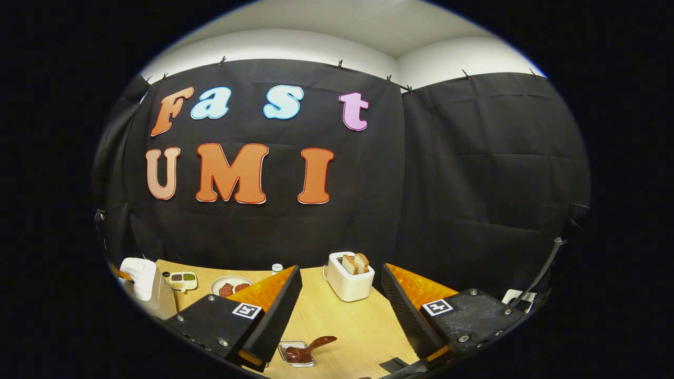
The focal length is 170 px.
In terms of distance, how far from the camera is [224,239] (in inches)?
26.94

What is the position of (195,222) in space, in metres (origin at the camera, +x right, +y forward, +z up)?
(-0.727, 0.613, -0.172)

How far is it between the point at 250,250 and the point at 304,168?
1.814ft

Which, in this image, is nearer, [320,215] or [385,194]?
[320,215]

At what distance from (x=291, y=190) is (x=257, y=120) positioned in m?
0.424

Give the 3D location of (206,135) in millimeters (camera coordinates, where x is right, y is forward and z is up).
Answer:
(-628, 576, 312)

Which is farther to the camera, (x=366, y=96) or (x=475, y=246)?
(x=366, y=96)

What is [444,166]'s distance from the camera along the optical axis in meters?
0.782

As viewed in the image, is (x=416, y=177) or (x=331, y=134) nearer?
(x=331, y=134)

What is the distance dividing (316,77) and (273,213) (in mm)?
855

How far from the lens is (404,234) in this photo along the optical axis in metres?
0.963

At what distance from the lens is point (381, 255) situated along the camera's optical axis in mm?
1042

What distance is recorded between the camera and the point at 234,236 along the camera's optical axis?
2.305 ft

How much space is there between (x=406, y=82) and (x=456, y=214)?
144.8cm

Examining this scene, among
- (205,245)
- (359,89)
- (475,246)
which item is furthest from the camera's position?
(359,89)

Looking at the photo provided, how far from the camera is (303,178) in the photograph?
79.4 centimetres

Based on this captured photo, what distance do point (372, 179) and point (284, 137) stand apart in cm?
53.0

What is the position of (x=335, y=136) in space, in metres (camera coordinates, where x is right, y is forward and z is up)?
(-0.015, 0.818, 0.326)

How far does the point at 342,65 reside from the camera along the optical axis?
2.770 feet

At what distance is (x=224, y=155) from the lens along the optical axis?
2.067 feet

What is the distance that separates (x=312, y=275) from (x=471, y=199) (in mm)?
863

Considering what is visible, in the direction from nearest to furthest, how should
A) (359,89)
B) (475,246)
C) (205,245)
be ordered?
1. (475,246)
2. (205,245)
3. (359,89)

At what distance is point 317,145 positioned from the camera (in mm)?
792
